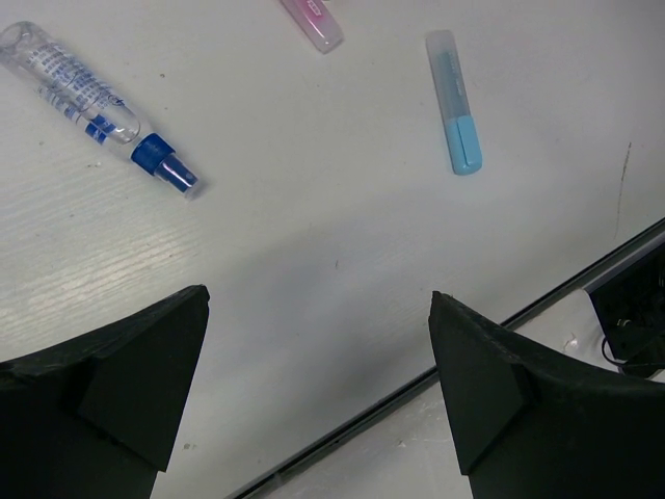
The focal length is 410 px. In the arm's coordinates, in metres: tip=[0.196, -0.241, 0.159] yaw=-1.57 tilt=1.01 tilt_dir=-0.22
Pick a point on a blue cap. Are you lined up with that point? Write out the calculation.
Blue cap: pixel (460, 129)
Going straight down, the gripper lands at: (257, 293)
Error right in the image ≈ 0.158 m
Error up in the image ≈ 0.134 m
Image right, in the arm's axes = (cos(yaw), sin(yaw)) = (cos(-1.57), sin(-1.57)) = (0.001, -1.000)
Image up, in the arm's axes = (-sin(yaw), cos(yaw)) = (1.000, 0.001)
Move = error right × image right + error up × image up = 0.158 × (0.001, -1.000) + 0.134 × (1.000, 0.001) = (0.134, -0.158) m
New position = tip + move = (0.196, -0.241) + (0.134, -0.158) = (0.330, -0.399) m
Distance to move = √(0.134² + (-0.158)²) = 0.207 m
Lined up (within 0.02 m)? 0.207 ≥ 0.02, so no
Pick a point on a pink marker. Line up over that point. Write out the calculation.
Pink marker: pixel (310, 15)
Going straight down, the gripper lands at: (257, 293)
Error right in the image ≈ 0.031 m
Error up in the image ≈ 0.204 m
Image right, in the arm's axes = (cos(yaw), sin(yaw)) = (cos(-1.57), sin(-1.57)) = (0.001, -1.000)
Image up, in the arm's axes = (-sin(yaw), cos(yaw)) = (1.000, 0.001)
Move = error right × image right + error up × image up = 0.031 × (0.001, -1.000) + 0.204 × (1.000, 0.001) = (0.204, -0.031) m
New position = tip + move = (0.196, -0.241) + (0.204, -0.031) = (0.400, -0.272) m
Distance to move = √(0.204² + (-0.031)²) = 0.206 m
Already lined up (within 0.02 m)? 0.206 ≥ 0.02, so no
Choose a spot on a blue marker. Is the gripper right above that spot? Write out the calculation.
Blue marker: pixel (442, 49)
Going straight down, the gripper lands at: (257, 293)
Error right in the image ≈ 0.147 m
Error up in the image ≈ 0.205 m
Image right, in the arm's axes = (cos(yaw), sin(yaw)) = (cos(-1.57), sin(-1.57)) = (0.001, -1.000)
Image up, in the arm's axes = (-sin(yaw), cos(yaw)) = (1.000, 0.001)
Move = error right × image right + error up × image up = 0.147 × (0.001, -1.000) + 0.205 × (1.000, 0.001) = (0.205, -0.147) m
New position = tip + move = (0.196, -0.241) + (0.205, -0.147) = (0.401, -0.388) m
Distance to move = √(0.205² + (-0.147)²) = 0.252 m
Lined up (within 0.02 m)? 0.252 ≥ 0.02, so no
